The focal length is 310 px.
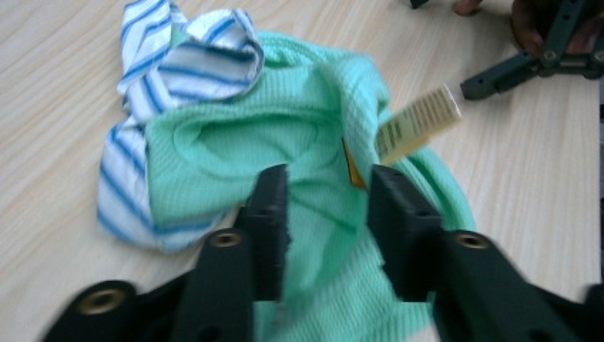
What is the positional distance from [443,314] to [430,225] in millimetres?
20

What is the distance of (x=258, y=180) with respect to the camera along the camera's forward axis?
0.09m

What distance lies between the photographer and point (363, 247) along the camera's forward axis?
5.89 inches

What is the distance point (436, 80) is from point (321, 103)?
110mm

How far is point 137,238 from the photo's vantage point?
5.30 inches

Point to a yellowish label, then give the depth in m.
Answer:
(419, 121), 0.122 m

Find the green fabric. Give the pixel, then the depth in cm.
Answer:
[314,134], 16.7 cm

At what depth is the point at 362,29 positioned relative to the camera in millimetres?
234

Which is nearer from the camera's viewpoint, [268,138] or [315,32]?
[268,138]

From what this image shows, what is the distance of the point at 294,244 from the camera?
0.15 metres

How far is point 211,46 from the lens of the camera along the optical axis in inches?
6.54

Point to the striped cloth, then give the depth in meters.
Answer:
(177, 64), 0.166 meters

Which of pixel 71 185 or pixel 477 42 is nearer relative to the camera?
pixel 71 185

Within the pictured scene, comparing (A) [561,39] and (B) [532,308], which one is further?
(A) [561,39]

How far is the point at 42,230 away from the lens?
14.0cm

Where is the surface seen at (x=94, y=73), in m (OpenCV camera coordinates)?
(-0.122, -0.057, 0.180)

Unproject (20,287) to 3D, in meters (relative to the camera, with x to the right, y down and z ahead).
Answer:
(-0.118, 0.049, 0.129)

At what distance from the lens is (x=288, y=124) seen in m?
0.17

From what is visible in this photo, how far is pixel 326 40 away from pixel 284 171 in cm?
15.6

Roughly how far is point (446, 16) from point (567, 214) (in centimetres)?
17.6
